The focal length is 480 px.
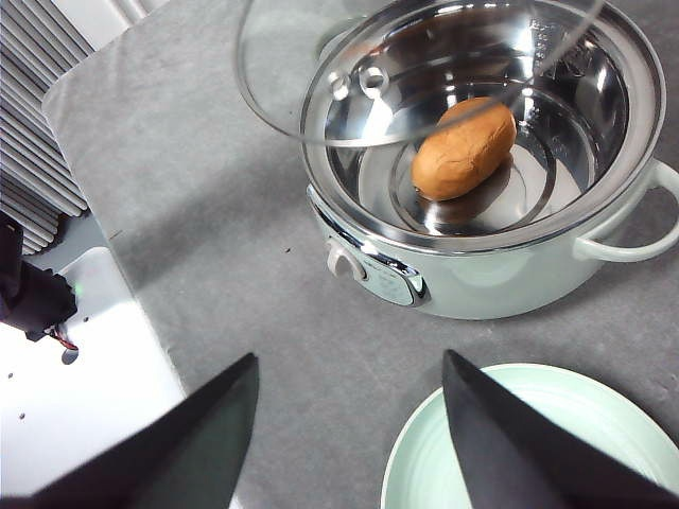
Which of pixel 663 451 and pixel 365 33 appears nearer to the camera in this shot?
pixel 663 451

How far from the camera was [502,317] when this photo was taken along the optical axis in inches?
14.19

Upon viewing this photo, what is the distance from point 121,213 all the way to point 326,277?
0.884 ft

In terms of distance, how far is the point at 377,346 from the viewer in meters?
0.41

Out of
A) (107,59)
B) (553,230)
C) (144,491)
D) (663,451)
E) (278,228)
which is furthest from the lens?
(107,59)

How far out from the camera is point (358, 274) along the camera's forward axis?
34.9 cm

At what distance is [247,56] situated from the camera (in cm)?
62.1

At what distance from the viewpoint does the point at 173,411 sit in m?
0.09

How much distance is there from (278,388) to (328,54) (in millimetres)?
280

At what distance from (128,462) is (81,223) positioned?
6.028 feet

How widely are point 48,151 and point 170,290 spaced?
1.26 metres

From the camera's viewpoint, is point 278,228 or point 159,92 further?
point 159,92

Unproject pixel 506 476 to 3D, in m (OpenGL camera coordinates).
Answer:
(0.028, -0.039, -0.085)

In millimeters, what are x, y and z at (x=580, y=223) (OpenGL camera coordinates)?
(130, 17, -270)

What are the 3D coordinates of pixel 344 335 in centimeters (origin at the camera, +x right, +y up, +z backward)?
(-0.4, -7.3, -42.1)

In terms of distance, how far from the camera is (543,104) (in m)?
0.40

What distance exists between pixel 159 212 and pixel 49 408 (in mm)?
223

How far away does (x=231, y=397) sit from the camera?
10.0 centimetres

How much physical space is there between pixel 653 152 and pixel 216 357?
1.224ft

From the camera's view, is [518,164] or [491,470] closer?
[491,470]

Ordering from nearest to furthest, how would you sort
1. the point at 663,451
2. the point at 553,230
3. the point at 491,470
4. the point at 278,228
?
the point at 491,470, the point at 553,230, the point at 663,451, the point at 278,228

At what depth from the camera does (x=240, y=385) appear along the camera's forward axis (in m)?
0.10

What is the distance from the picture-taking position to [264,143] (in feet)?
1.79
